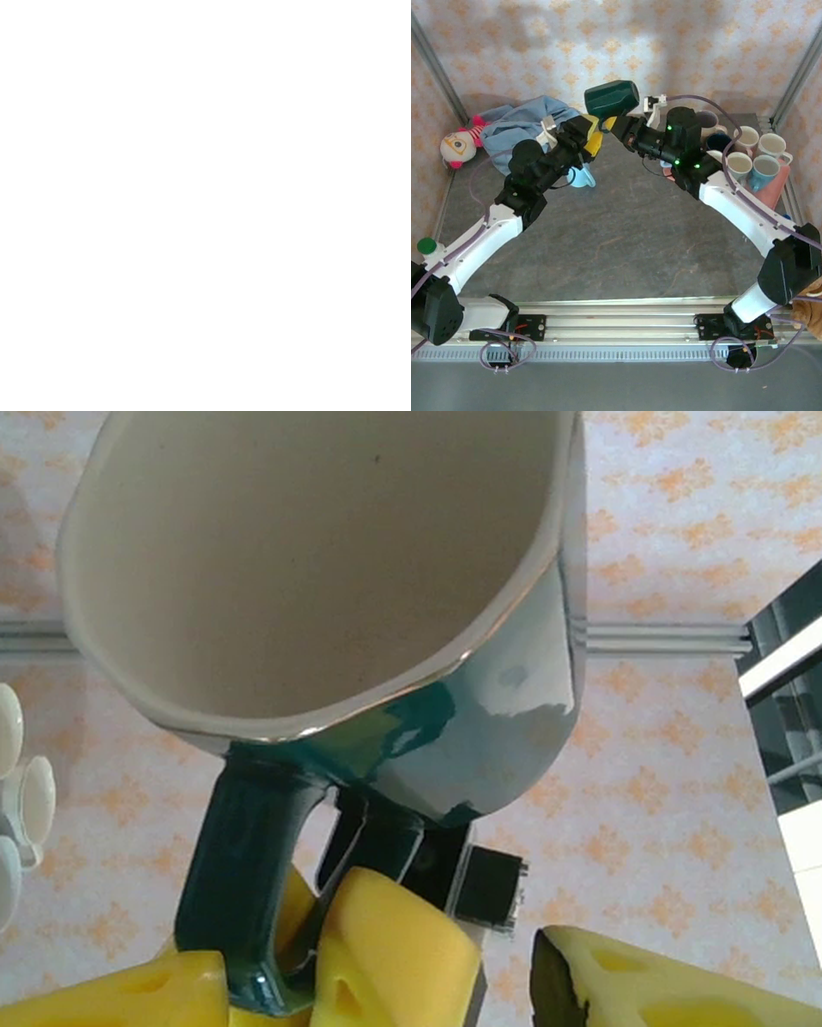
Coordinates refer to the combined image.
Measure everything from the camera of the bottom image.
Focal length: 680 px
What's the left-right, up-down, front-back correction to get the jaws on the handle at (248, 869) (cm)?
The handle at (248, 869) is 1.9 centimetres to the left, 0.9 centimetres up and 0.9 centimetres forward.

